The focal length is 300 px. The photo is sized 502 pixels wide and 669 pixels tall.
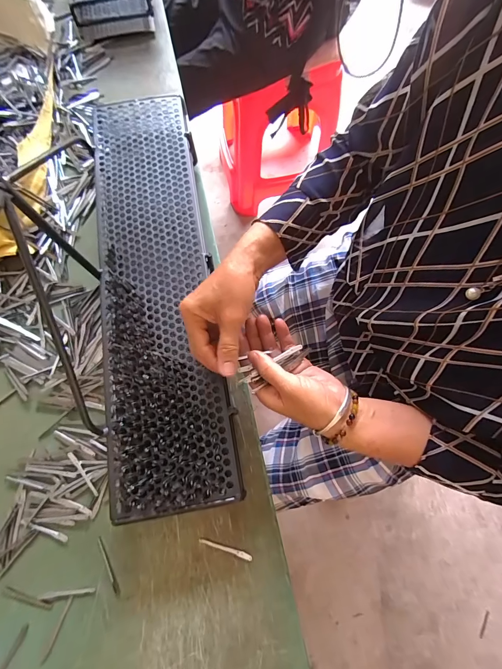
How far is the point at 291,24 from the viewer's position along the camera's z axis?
25.78 inches

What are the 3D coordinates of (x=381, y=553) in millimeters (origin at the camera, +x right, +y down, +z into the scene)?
(393, 657, 906)

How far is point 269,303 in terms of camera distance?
496 mm

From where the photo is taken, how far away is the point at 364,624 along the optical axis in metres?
0.85

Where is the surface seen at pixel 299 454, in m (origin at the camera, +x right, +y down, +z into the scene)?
(0.074, 0.183, 0.459)

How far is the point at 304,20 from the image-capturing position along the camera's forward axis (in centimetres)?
66.5

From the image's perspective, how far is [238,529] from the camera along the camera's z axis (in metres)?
0.38

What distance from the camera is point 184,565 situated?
0.37 metres

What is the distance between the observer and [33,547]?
1.247 feet

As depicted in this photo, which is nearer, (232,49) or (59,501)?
(59,501)

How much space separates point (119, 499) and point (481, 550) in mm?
1119

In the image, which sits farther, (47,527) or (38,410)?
(38,410)

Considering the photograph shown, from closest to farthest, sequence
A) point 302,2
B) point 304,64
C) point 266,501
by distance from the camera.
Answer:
point 266,501, point 302,2, point 304,64

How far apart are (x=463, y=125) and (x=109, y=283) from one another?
1.331ft

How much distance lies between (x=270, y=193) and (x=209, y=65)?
444 mm

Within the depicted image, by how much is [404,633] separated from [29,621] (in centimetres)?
98.2

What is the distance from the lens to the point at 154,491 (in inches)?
13.05

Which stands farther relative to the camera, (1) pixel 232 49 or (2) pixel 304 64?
(2) pixel 304 64

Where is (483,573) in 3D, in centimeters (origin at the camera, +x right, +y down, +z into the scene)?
(69.4, 71.5, 90.1)

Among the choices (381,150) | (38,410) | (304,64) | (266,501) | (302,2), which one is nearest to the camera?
(381,150)

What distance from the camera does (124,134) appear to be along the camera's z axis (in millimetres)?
500

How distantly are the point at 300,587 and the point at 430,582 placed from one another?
388 millimetres

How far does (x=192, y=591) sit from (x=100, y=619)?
0.367 ft
